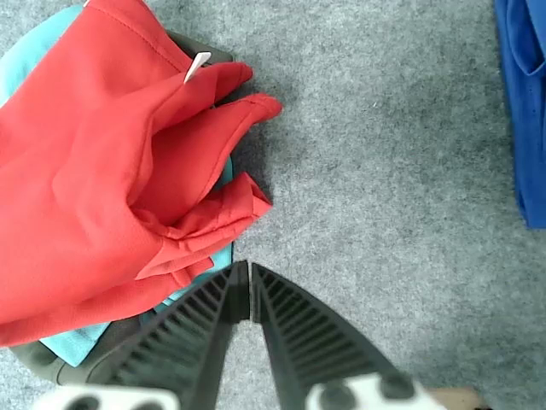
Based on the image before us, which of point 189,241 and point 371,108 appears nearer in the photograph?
point 189,241

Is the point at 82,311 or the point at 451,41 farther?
the point at 451,41

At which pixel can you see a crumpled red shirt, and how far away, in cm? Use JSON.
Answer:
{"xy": [103, 163], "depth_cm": 14.5}

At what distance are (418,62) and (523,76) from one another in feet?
0.198

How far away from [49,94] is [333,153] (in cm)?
17.2

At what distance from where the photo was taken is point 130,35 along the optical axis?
0.717ft

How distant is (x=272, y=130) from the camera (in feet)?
0.880

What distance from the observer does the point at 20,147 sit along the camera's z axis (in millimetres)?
201

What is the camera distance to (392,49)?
25.0cm

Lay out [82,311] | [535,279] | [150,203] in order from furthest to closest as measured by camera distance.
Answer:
[535,279] → [82,311] → [150,203]

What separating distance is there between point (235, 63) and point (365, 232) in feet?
0.450

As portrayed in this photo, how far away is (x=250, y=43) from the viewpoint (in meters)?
0.269

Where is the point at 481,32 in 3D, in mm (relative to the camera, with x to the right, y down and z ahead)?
(130, -107, 239)

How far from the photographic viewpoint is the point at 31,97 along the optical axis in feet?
0.678

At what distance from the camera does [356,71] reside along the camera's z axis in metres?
0.255

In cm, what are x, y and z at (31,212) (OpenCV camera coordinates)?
(-9.1, 0.2, 14.6)

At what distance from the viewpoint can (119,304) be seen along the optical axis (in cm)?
21.1

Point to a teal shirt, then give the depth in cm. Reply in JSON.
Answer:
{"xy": [78, 346], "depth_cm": 22.0}

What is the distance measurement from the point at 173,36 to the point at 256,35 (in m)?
0.056
